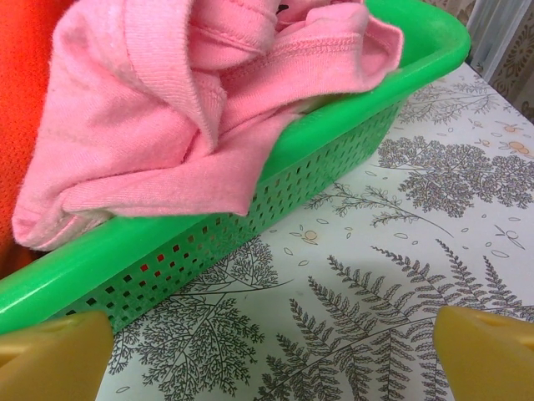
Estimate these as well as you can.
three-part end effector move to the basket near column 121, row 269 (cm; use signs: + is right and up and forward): [-4.4, 1.4, 0.8]
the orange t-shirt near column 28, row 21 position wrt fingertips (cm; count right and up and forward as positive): [-7.0, 7.9, 3.7]
